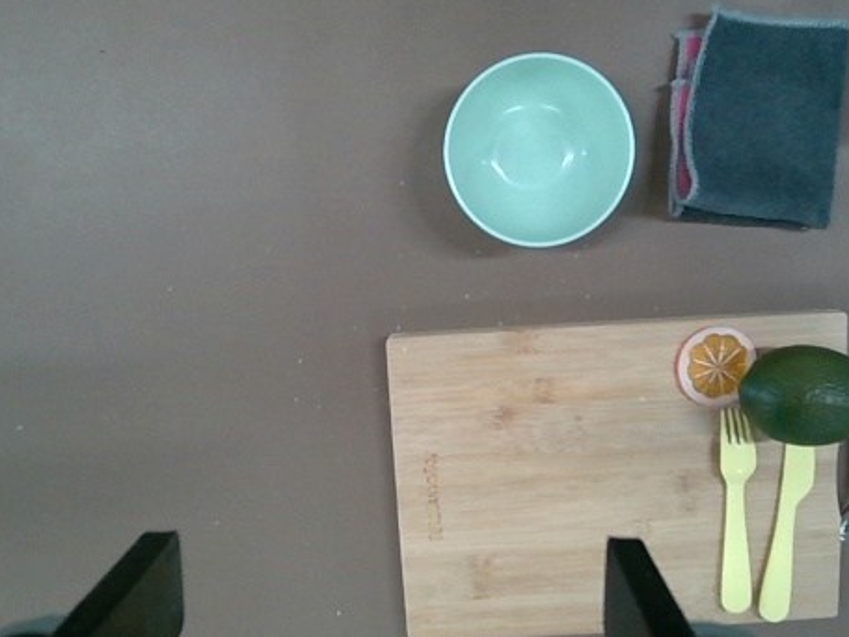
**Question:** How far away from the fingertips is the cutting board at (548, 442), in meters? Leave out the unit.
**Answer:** 0.368

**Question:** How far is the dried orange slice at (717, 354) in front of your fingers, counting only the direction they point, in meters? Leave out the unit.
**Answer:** 0.340

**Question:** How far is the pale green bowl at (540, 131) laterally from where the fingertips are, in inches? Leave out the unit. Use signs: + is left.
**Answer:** -3.0

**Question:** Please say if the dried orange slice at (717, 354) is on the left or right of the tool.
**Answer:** right

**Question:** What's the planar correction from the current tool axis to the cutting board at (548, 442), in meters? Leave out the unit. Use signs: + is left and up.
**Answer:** (-0.087, -0.090)

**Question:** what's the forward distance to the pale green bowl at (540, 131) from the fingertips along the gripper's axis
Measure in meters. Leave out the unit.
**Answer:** 0.341

